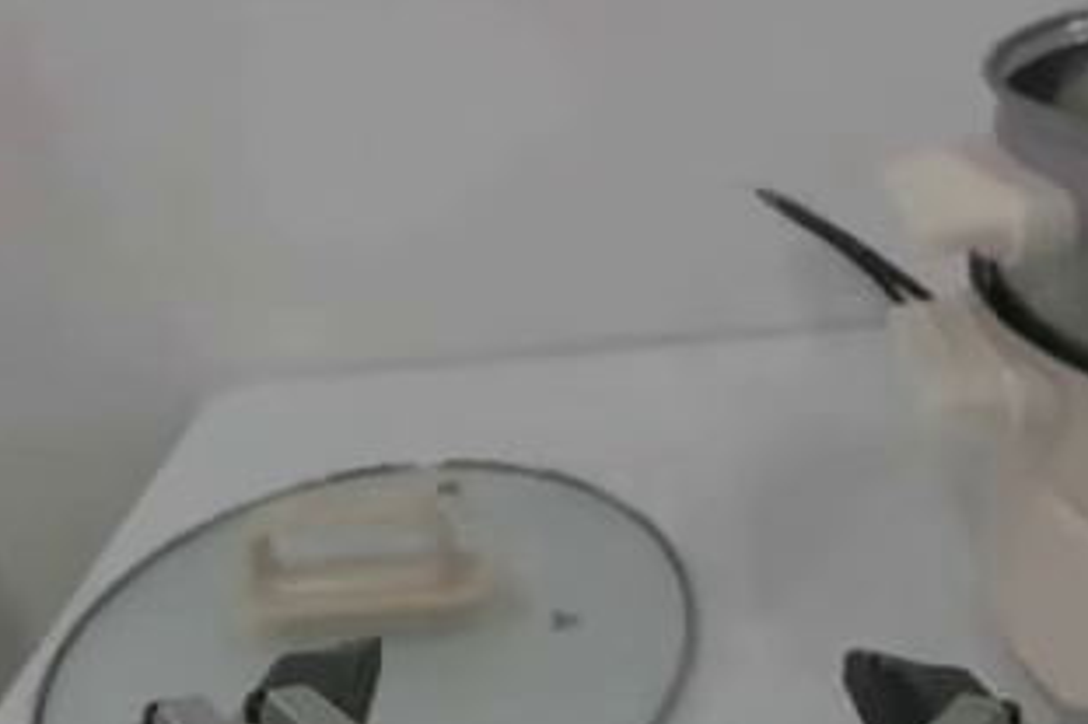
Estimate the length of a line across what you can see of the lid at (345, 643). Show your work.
Actual size ≈ 28.5 cm
Opposite edges: (35, 702), (688, 580)
Apparent size = √((688 - 35)² + (702 - 580)²) = 664 px
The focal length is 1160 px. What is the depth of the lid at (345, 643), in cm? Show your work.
Depth = focal length · actual size / apparent size = 1160 · 28.5 / 664 = 49.8 cm
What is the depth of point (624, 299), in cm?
71.7
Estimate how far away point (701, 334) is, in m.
0.726
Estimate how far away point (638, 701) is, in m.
0.441
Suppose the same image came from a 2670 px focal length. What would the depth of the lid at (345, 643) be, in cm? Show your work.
Depth = focal length · actual size / apparent size = 2670 · 28.5 / 664 = 114.6 cm
